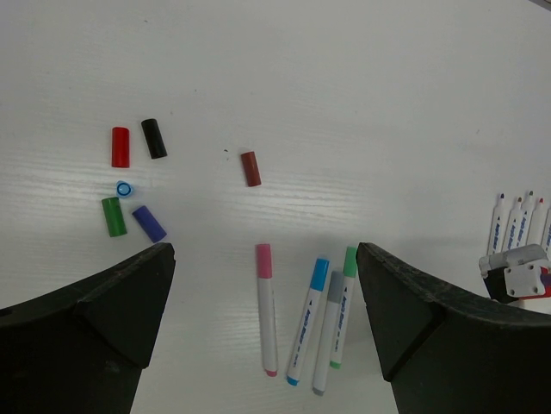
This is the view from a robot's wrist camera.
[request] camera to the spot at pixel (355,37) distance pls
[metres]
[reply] about 0.343 m
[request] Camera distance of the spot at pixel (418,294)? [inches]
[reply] about 3.4 in
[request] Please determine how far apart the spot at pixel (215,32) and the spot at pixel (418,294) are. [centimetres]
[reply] about 28.2 cm
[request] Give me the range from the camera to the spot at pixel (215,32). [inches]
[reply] about 11.3 in
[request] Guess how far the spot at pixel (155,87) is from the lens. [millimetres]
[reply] about 271 mm
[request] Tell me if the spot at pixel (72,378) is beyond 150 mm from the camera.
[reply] nope
